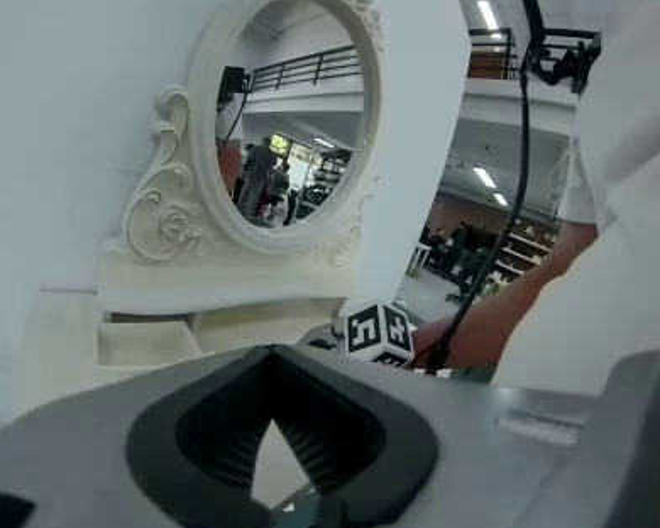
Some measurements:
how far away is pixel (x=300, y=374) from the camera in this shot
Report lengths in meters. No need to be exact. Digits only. 0.09
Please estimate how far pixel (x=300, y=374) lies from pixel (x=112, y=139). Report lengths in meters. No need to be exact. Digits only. 0.48
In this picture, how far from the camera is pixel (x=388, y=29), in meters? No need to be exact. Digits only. 0.64
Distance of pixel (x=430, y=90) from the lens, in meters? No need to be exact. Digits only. 0.99
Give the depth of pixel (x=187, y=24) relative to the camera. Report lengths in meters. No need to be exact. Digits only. 0.29
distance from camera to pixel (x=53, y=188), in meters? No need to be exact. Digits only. 0.26
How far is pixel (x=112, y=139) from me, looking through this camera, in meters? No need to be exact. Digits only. 0.30
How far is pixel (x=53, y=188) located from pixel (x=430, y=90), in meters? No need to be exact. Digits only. 1.35
